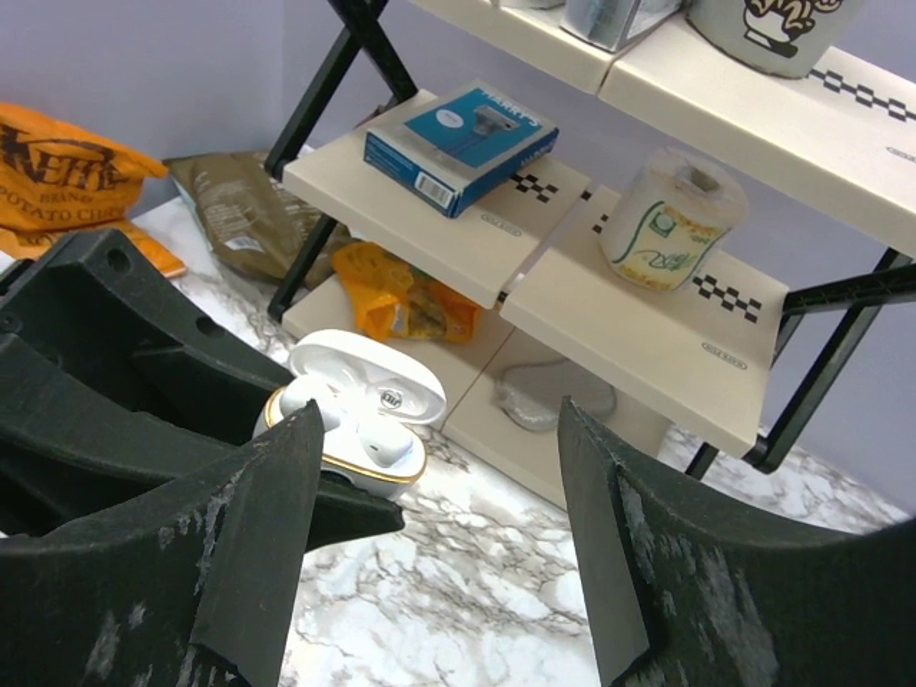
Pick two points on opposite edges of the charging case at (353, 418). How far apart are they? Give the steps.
Actual size ≈ 4.3 cm
Edges: (332, 471), (385, 344)
Size in the image = √((385 - 332)² + (471 - 344)²) = 138 px
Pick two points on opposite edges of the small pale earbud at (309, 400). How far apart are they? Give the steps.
Actual size ≈ 1.9 cm
Edges: (283, 391), (342, 413)
Size in the image = √((342 - 283)² + (413 - 391)²) = 63 px
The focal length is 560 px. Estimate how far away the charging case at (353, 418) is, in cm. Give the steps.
Distance from the camera = focal length · actual size / size in the image = 560 · 4.3 / 138 = 17.4 cm
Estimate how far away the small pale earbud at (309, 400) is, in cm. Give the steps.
Distance from the camera = focal length · actual size / size in the image = 560 · 1.9 / 63 = 16.9 cm
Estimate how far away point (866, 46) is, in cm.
50.7
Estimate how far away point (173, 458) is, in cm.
15.3
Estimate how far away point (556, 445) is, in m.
0.64
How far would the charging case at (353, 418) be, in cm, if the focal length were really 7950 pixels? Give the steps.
Distance from the camera = focal length · actual size / size in the image = 7950 · 4.3 / 138 = 247.7 cm
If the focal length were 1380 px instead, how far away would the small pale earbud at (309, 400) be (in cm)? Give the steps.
Distance from the camera = focal length · actual size / size in the image = 1380 · 1.9 / 63 = 41.6 cm
